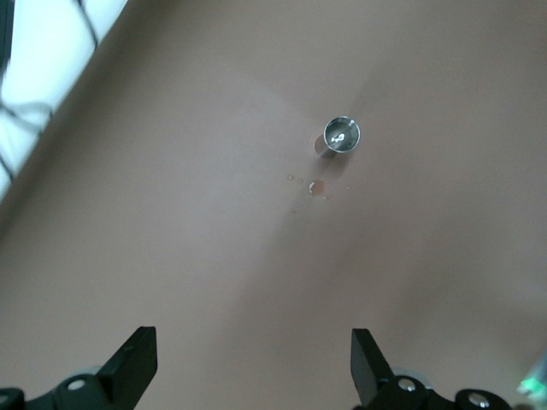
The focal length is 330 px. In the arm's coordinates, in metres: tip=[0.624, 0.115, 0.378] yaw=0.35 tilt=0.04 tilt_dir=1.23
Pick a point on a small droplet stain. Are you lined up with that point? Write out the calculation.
Small droplet stain: pixel (316, 188)
Where the gripper would land: (264, 234)
Offset right in the image ≈ 0.087 m
Offset up in the image ≈ 0.073 m
Image right, in the arm's axes = (cos(yaw), sin(yaw)) = (cos(0.35), sin(0.35)) = (0.939, 0.343)
Image up, in the arm's axes = (-sin(yaw), cos(yaw)) = (-0.343, 0.939)
Move = offset right * image right + offset up * image up = 0.087 * (0.939, 0.343) + 0.073 * (-0.343, 0.939) = (0.057, 0.098) m
Goal = tip + move = (0.624, 0.115) + (0.057, 0.098) = (0.681, 0.213) m
Length of the move = sqrt(0.057^2 + 0.098^2) = 0.113 m
Lined up (within 0.02 m)? 0.113 >= 0.02, so no
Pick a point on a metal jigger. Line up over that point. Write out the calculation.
Metal jigger: pixel (340, 136)
Where the gripper would land: (264, 234)
Offset right in the image ≈ 0.121 m
Offset up in the image ≈ 0.153 m
Image right, in the arm's axes = (cos(yaw), sin(yaw)) = (cos(0.35), sin(0.35)) = (0.939, 0.343)
Image up, in the arm's axes = (-sin(yaw), cos(yaw)) = (-0.343, 0.939)
Move = offset right * image right + offset up * image up = 0.121 * (0.939, 0.343) + 0.153 * (-0.343, 0.939) = (0.061, 0.185) m
Goal = tip + move = (0.624, 0.115) + (0.061, 0.185) = (0.685, 0.300) m
Length of the move = sqrt(0.061^2 + 0.185^2) = 0.195 m
Lined up before moving (within 0.02 m)? 0.195 >= 0.02, so no
